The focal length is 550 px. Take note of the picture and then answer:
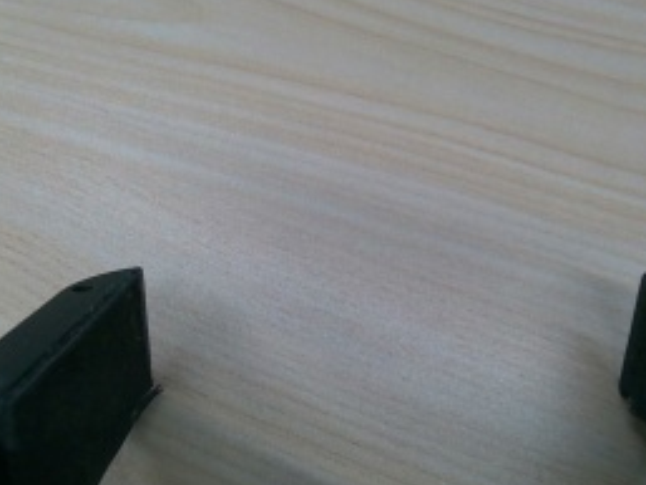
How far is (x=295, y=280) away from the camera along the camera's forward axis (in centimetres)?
11.2

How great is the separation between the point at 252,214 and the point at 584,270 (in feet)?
0.232

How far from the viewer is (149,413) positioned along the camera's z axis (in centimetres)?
9.9

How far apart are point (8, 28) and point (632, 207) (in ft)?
0.535

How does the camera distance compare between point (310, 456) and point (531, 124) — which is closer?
point (310, 456)

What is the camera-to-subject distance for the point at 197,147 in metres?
0.128

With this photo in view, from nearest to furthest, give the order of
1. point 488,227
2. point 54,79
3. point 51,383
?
point 51,383, point 488,227, point 54,79

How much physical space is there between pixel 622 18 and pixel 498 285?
0.299 feet

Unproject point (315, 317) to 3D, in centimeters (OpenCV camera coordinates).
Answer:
(-0.1, 1.5, 10.8)

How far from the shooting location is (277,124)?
0.131m

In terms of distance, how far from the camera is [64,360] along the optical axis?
6.0cm

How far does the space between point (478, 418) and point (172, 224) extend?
0.073 meters

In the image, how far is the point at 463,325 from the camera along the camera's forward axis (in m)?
0.106

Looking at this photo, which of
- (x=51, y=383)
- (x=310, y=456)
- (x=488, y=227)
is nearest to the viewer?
(x=51, y=383)

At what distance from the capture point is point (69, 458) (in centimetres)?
6.2

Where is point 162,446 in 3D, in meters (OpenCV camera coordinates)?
(-0.028, 0.036, 0.096)

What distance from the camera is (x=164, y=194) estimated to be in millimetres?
122

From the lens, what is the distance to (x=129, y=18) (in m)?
0.150

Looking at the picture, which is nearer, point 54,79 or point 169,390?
point 169,390

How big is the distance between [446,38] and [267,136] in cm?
5.6

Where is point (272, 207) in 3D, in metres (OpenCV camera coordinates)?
(-0.011, -0.008, 0.120)

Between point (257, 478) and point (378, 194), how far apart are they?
0.206 ft

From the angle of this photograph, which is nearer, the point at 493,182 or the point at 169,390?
the point at 169,390
